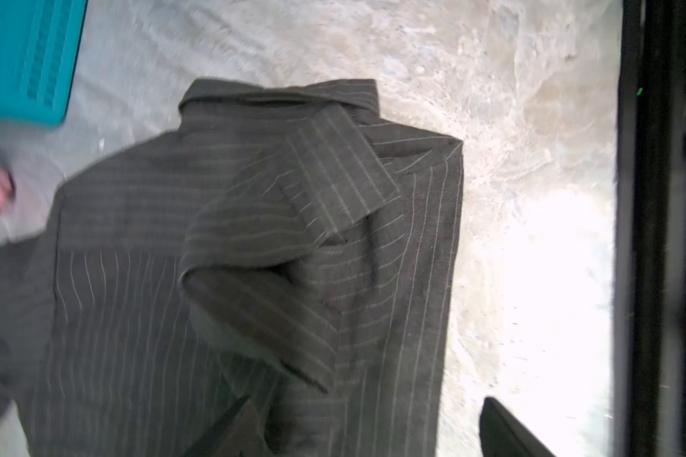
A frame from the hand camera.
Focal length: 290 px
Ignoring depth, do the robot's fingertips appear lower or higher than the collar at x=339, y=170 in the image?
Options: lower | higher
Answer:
lower
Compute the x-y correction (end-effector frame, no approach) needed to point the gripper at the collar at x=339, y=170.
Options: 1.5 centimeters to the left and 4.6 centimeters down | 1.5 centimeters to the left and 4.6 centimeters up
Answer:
1.5 centimeters to the left and 4.6 centimeters up
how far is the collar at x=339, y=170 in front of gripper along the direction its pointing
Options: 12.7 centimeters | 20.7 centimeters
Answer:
12.7 centimeters
